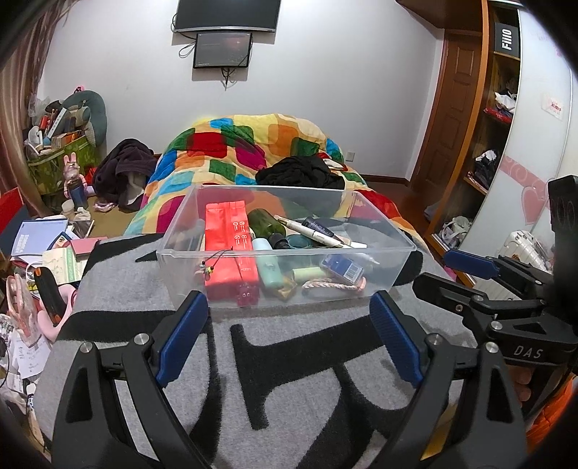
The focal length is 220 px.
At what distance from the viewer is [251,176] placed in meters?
0.800

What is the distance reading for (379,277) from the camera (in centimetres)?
23.1

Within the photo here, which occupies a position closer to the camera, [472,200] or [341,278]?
[341,278]

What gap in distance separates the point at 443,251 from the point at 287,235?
4.814 feet

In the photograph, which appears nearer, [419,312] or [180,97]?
[419,312]

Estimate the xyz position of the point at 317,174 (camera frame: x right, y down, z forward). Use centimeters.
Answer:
(10.5, -21.7, 80.8)

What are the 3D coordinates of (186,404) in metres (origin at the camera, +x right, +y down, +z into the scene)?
(-0.079, 0.132, 0.118)

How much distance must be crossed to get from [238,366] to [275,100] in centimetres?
178.9

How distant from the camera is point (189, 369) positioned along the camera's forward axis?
146mm

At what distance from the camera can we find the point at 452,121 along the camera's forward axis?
4.972ft

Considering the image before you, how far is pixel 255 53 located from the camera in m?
1.229

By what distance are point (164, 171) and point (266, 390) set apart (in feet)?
2.527

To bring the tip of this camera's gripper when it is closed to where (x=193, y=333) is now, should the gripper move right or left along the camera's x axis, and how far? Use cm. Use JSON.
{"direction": "left", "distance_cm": 4.2}

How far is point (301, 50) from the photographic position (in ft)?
4.197

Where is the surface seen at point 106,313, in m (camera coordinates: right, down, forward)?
(-0.193, 0.085, 0.162)

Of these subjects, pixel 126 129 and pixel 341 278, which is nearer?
pixel 341 278

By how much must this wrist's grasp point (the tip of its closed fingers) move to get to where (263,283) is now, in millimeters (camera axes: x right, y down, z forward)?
(-23, 12, 69)

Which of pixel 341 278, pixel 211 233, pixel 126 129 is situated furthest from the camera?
pixel 126 129

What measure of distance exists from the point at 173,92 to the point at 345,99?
141.3 centimetres

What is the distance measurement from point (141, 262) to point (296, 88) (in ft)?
5.745

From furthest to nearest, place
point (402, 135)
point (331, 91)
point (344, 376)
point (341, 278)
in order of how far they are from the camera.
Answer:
point (402, 135) > point (331, 91) > point (341, 278) > point (344, 376)

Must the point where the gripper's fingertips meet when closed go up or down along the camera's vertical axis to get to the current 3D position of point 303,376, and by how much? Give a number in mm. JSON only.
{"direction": "down", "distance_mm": 85}

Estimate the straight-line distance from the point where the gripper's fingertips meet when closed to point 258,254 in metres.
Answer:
0.056

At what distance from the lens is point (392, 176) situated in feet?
7.724

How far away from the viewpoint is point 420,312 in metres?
0.229

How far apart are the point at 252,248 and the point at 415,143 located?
2.602 meters

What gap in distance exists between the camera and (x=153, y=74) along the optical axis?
108.1cm
